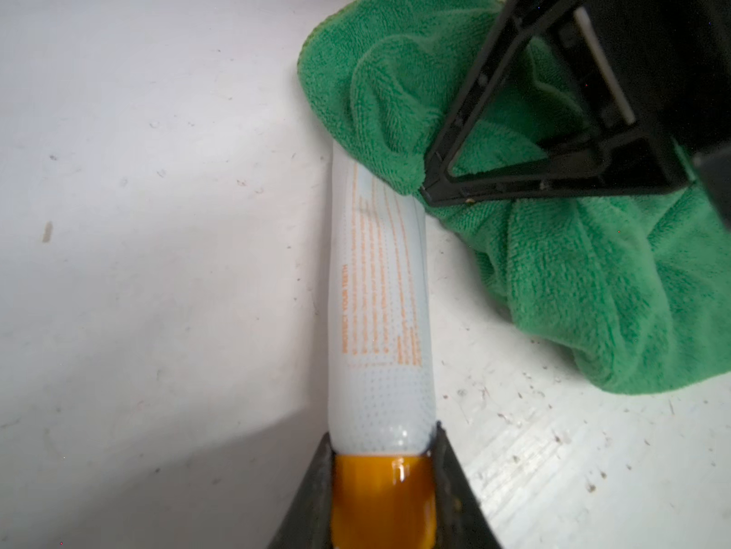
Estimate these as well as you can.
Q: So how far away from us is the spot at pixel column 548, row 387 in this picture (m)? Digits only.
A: 0.113
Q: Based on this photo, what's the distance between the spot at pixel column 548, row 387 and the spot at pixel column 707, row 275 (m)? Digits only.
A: 0.066
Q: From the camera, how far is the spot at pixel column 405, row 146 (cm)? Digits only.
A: 10.5
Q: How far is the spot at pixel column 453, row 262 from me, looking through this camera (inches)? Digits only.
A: 5.0
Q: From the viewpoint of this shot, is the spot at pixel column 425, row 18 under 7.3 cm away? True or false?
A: false
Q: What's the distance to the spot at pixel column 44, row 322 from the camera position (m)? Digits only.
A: 0.106
